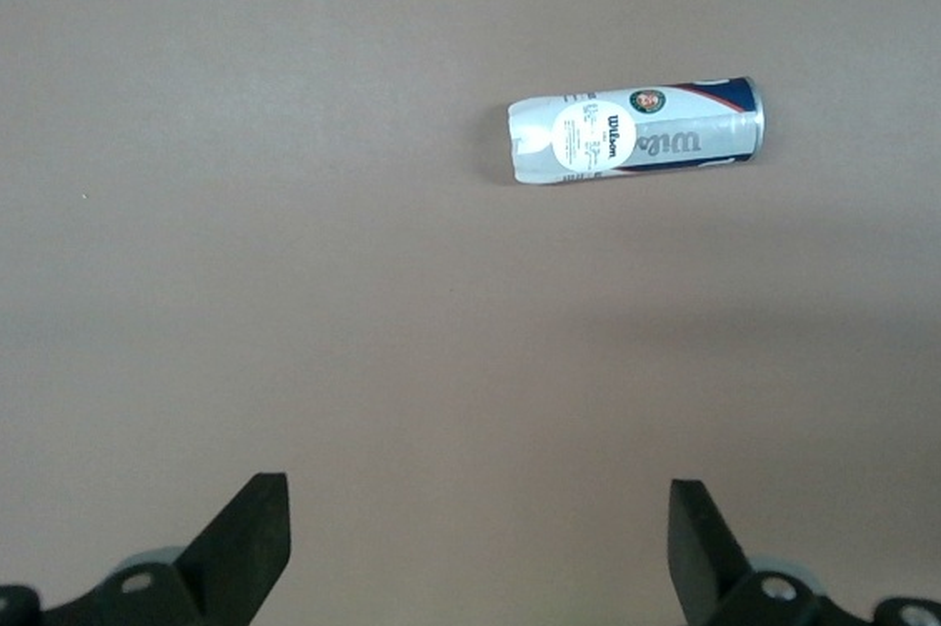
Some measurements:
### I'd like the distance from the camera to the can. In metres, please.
0.537 m

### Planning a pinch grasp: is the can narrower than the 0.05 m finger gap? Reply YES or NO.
NO

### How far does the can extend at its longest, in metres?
0.212 m

